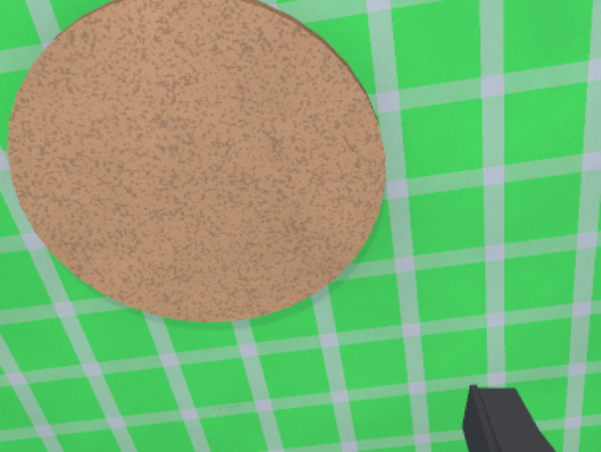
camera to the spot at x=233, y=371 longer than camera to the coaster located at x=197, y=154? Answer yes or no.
Yes.
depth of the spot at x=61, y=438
Depth: 260 mm.
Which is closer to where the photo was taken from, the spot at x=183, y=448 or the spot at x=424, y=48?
That's the spot at x=424, y=48.
